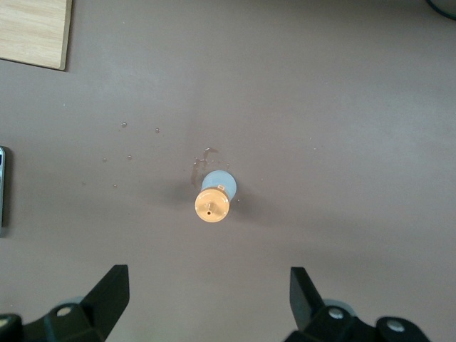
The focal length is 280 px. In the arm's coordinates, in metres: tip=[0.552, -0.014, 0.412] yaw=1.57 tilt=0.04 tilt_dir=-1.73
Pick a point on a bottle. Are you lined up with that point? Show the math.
Bottle: pixel (214, 198)
Going straight down, the gripper lands at: (230, 180)
Offset right in the picture: about -0.020 m
Offset up in the picture: about -0.008 m
Picture right, in the arm's axes = (cos(yaw), sin(yaw)) = (cos(1.57), sin(1.57)) = (0.001, 1.000)
Picture up, in the arm's axes = (-sin(yaw), cos(yaw)) = (-1.000, 0.001)
Move = offset right * picture right + offset up * picture up = -0.020 * (0.001, 1.000) + (-0.008) * (-1.000, 0.001) = (0.008, -0.020) m
Goal = tip + move = (0.552, -0.014) + (0.008, -0.020) = (0.560, -0.034) m
Length of the move = sqrt(0.008^2 + (-0.020)^2) = 0.022 m
Lined up (within 0.02 m)? 0.022 >= 0.02, so no
